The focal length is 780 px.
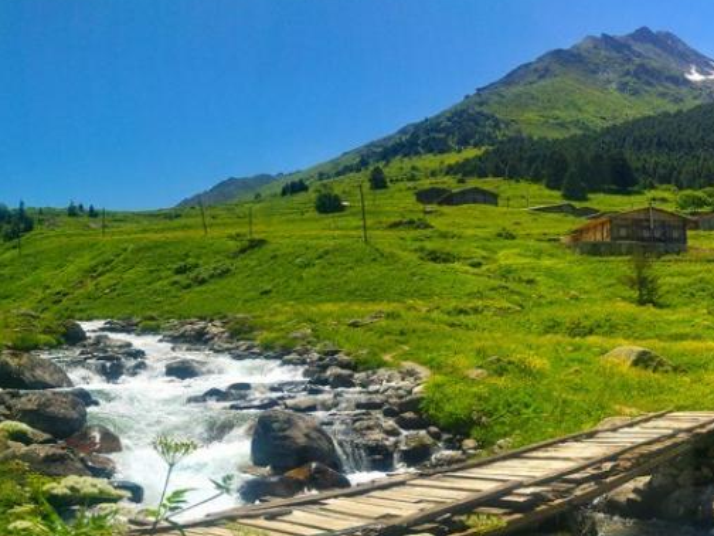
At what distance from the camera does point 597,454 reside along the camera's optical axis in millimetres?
16361

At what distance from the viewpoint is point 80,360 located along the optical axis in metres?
39.5

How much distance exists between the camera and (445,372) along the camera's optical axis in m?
31.8

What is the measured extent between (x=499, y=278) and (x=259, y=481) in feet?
156

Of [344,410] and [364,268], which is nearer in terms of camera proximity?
[344,410]

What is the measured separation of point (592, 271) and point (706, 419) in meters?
50.1

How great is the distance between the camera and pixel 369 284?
6392 centimetres

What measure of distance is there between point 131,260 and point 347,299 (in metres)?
29.5

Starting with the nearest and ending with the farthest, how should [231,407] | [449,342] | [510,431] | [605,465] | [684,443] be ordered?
1. [605,465]
2. [684,443]
3. [510,431]
4. [231,407]
5. [449,342]

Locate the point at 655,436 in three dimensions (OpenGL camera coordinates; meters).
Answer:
(7.25, -4.09, -18.33)

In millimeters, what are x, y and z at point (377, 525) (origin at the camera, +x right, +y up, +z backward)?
(301, -3603, -10927)

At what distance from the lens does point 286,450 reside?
831 inches

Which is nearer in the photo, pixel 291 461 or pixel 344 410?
pixel 291 461

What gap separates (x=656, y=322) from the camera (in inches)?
1814

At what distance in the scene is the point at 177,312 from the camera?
62.7 m

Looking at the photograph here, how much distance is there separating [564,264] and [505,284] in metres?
14.1

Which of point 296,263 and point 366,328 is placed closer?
point 366,328

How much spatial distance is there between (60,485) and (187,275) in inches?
2666

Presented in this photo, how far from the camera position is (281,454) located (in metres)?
21.1

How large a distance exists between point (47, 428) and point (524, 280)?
1917 inches

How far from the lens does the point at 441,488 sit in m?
13.9

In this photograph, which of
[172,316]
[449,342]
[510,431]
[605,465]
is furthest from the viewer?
[172,316]

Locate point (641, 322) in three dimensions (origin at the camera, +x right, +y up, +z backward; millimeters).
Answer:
(17284, -3335, -45947)
